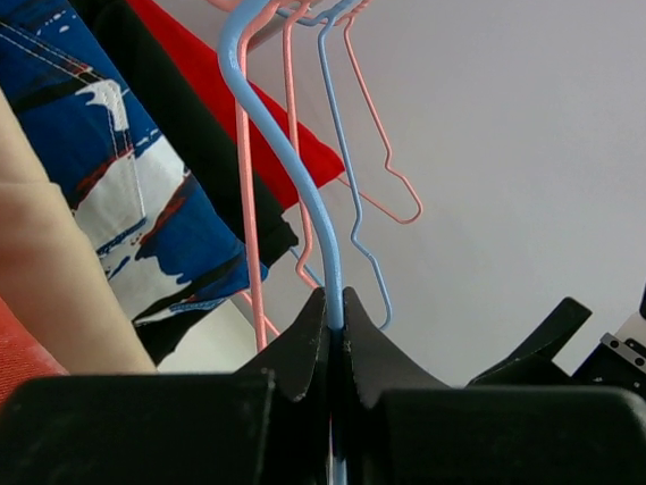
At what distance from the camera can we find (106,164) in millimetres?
253

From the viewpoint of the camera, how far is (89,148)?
0.250 meters

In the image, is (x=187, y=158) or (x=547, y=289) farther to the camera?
(x=547, y=289)

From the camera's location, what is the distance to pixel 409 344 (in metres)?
0.736

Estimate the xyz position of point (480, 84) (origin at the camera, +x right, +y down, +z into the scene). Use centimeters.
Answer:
(19.6, -19.7, 54.4)

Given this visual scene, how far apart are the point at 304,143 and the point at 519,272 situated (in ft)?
1.258

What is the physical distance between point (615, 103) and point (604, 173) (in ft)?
0.286

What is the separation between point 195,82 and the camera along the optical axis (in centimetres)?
42.9

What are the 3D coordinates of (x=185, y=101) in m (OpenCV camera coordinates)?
(-0.108, -0.111, 0.349)

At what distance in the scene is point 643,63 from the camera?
508 mm

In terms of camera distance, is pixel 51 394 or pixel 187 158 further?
pixel 187 158

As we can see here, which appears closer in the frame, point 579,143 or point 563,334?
point 563,334

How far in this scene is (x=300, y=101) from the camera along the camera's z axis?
23.00 inches

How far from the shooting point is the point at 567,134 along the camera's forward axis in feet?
1.812

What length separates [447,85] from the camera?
55.0 centimetres

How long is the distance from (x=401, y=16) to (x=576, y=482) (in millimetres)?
577

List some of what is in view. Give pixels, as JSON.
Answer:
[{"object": "blue hanger", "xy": [308, 189]}]

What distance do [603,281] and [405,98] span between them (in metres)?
0.392
